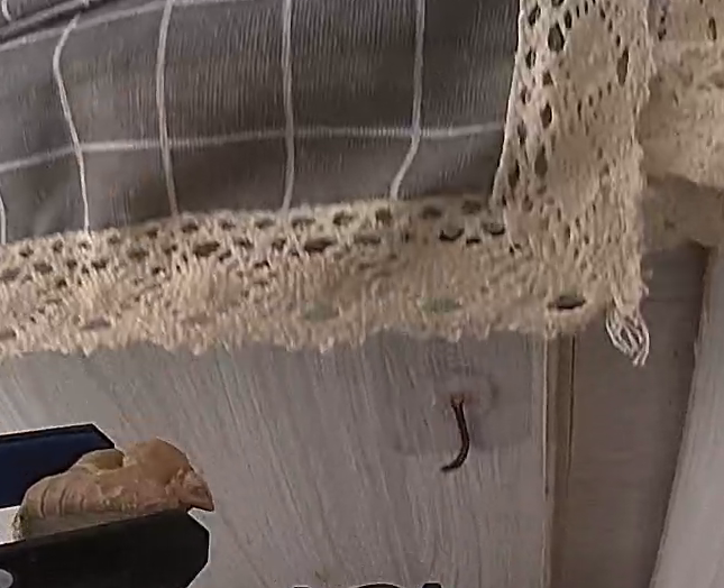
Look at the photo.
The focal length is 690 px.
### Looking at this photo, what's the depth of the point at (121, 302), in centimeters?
18.6 centimeters

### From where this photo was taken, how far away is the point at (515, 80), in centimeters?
16.3 centimeters

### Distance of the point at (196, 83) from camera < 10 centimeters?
no

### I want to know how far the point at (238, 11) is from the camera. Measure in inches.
6.5 inches

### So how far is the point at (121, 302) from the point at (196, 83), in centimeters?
6.4 centimeters

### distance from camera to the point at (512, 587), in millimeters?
314 millimeters

